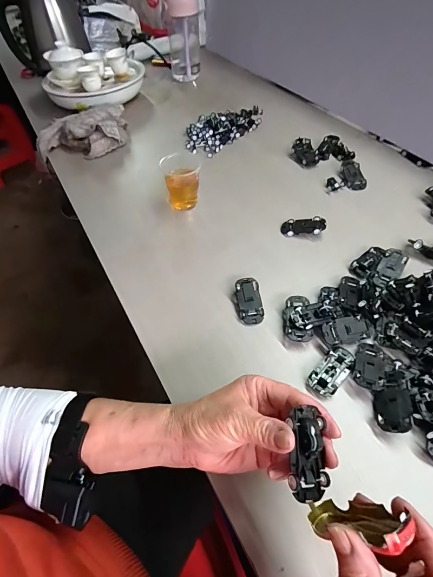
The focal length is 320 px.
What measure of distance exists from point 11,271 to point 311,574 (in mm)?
1677

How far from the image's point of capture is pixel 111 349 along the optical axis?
1.29 metres

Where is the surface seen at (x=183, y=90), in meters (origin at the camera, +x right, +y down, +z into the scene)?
(-0.093, -0.544, 0.910)

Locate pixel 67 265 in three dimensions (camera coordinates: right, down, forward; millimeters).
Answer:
(-740, -111, 1576)

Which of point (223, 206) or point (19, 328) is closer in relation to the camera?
point (223, 206)

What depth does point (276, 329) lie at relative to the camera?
407mm

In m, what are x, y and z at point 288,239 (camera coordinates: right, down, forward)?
(0.110, -0.074, 0.510)

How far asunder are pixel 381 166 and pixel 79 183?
57.8cm

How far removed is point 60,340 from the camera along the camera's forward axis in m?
1.29

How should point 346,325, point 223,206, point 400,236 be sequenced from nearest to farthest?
point 346,325, point 400,236, point 223,206

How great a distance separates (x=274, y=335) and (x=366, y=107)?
1.64 metres

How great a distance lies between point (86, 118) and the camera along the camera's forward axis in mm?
661

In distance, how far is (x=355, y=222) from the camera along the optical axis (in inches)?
20.71

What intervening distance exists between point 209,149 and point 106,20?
0.77 m

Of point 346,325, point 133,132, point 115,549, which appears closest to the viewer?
point 115,549

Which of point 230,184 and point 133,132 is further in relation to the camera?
point 133,132

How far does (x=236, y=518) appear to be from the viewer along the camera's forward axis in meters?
0.28

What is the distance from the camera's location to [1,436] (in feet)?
0.93

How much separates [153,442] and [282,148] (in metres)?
0.61

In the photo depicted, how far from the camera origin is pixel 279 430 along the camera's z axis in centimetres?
23.2

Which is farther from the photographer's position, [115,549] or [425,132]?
[425,132]

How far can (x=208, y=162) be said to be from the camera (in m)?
0.66

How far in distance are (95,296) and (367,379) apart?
1.31 metres
